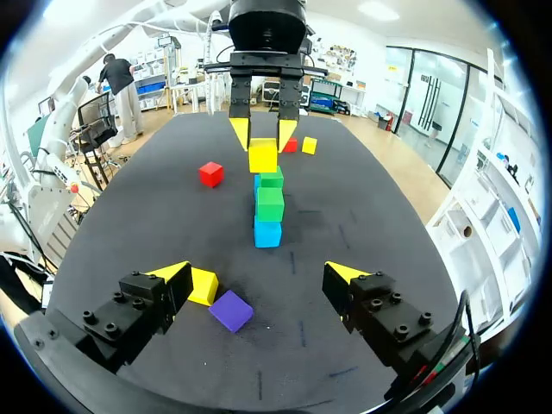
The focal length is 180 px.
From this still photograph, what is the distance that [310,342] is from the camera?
14.0 centimetres

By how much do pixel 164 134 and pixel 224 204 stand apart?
1.292ft

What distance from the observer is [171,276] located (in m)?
0.080

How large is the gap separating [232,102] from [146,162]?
1.040ft

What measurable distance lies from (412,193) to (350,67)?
3.548 m

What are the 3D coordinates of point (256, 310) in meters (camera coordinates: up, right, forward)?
(-0.114, -0.009, 0.167)

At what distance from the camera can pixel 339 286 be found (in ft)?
0.256

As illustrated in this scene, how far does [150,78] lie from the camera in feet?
9.463

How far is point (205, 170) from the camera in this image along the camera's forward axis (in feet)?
0.967

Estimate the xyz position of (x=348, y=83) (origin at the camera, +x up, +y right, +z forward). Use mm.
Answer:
(2928, 2081, 3471)

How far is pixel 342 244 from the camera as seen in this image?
0.235 meters

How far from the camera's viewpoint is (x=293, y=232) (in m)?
0.248

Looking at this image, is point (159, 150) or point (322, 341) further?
point (159, 150)

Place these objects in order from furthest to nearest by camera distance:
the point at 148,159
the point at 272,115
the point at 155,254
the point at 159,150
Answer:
the point at 272,115 → the point at 159,150 → the point at 148,159 → the point at 155,254

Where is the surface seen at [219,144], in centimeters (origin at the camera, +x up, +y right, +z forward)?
(14.2, -11.3, 43.1)

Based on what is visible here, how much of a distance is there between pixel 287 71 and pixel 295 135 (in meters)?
0.356

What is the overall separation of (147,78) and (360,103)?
5.299 m

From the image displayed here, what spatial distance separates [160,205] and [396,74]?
5181 millimetres

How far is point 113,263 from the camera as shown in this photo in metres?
0.180

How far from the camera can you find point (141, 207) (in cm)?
26.2

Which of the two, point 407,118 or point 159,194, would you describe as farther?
point 407,118

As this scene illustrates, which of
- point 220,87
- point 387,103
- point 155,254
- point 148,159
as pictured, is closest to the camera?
point 155,254

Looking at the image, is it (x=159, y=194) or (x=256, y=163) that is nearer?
(x=256, y=163)
